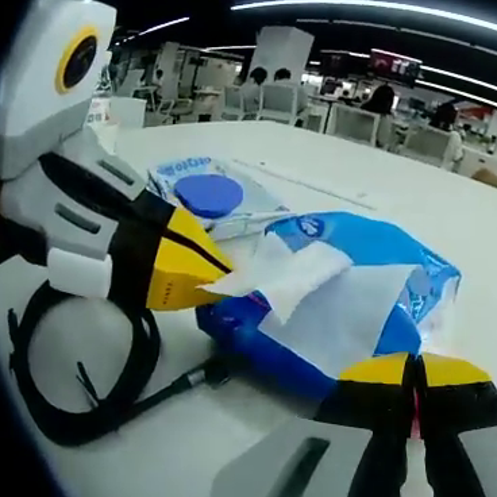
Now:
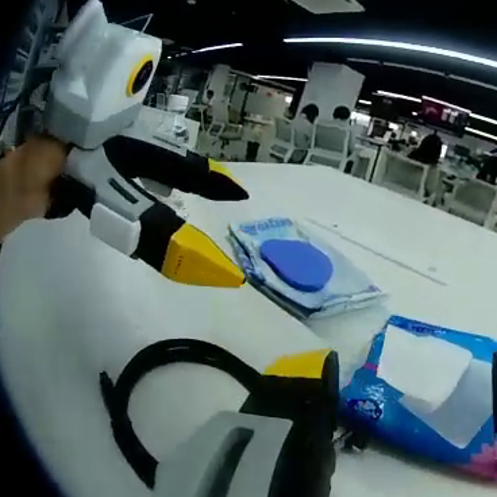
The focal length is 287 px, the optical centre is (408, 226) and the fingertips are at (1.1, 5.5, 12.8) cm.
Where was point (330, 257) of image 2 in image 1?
[242, 185]
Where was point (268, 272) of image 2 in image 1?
[174, 203]
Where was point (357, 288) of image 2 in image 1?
[263, 209]
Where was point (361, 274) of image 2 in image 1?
[273, 199]
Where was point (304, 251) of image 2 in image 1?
[218, 184]
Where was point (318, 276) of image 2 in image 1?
[225, 203]
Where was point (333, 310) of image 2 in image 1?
[230, 229]
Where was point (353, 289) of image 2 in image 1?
[257, 210]
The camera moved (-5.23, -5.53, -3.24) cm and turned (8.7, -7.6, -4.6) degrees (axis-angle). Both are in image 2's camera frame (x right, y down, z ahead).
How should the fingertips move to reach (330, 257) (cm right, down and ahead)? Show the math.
Same point in image 1: (242, 185)
Lens distortion: too large to triangulate
Estimated depth ≈ 36.1 cm
Right of the camera ≈ -10.2 cm
Down from the camera ≈ 4.0 cm
Offset = (right, down, depth) - fingertips = (-10.2, 4.0, 36.1) - (1.1, 5.5, 12.8) = (-11.3, -1.5, 23.3) cm
Between the fingers? no
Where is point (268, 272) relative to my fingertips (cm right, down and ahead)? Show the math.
Same point in image 1: (174, 203)
Lens distortion: too large to triangulate
Estimated depth ≈ 28.2 cm
Right of the camera ≈ -15.3 cm
Down from the camera ≈ 5.0 cm
Offset = (right, down, depth) - fingertips = (-15.3, 5.0, 28.2) - (1.1, 5.5, 12.8) = (-16.4, -0.5, 15.4) cm
Between the fingers? no
